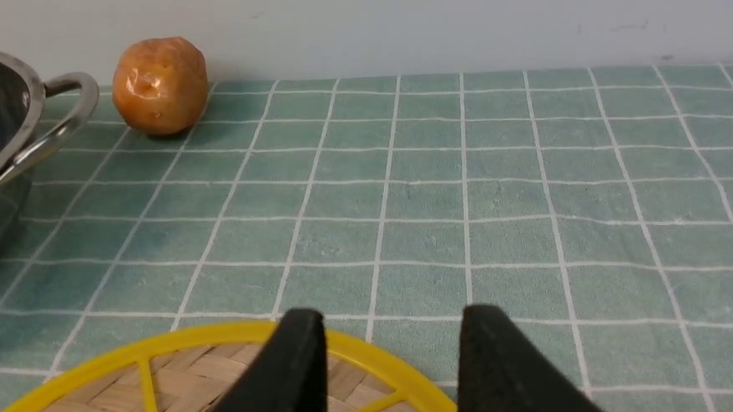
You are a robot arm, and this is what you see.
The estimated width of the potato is 6 centimeters.
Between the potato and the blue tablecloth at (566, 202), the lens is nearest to the blue tablecloth.
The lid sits 29 centimeters from the camera.
